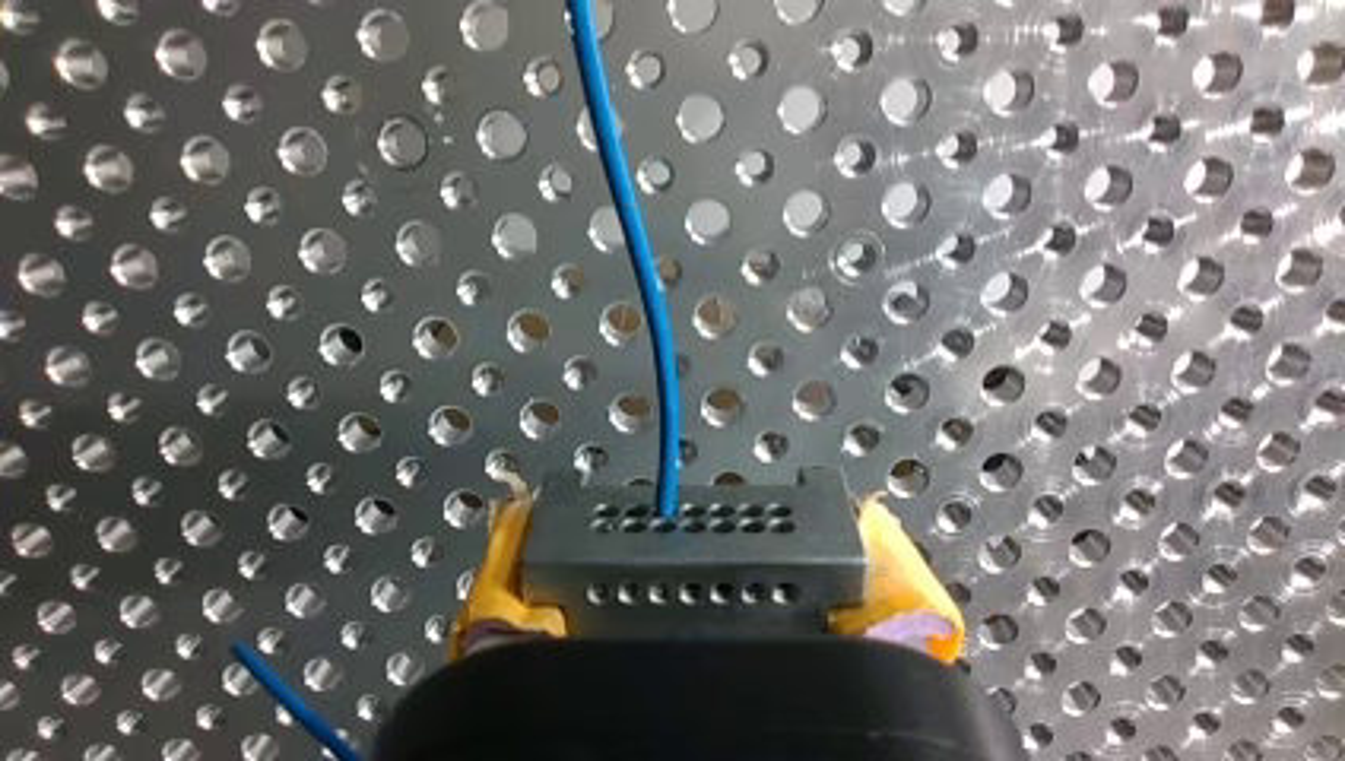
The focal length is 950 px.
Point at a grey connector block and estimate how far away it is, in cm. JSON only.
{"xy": [740, 569], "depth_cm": 11.3}
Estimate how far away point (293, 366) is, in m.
0.206
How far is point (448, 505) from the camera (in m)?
0.216
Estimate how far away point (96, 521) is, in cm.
21.7
